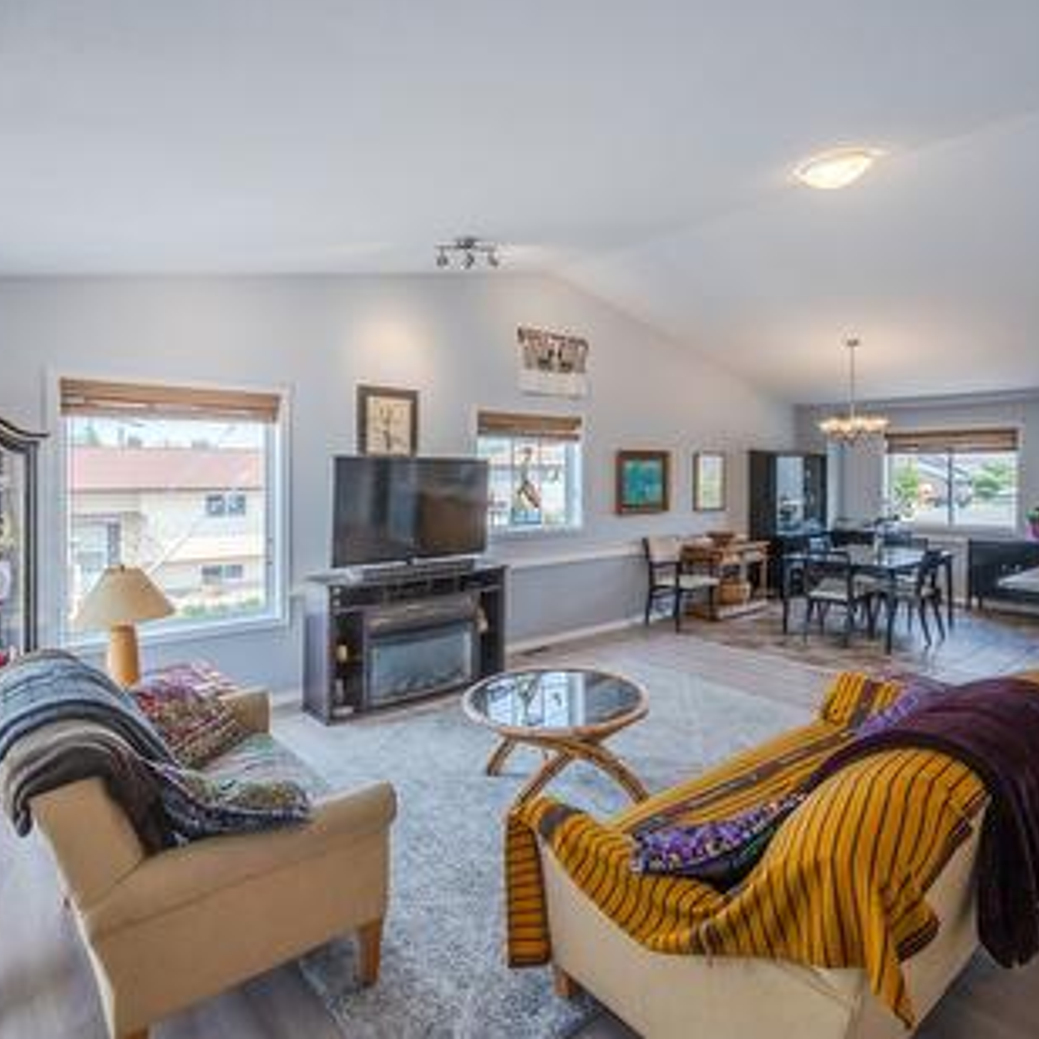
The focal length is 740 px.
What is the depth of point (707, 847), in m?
1.689
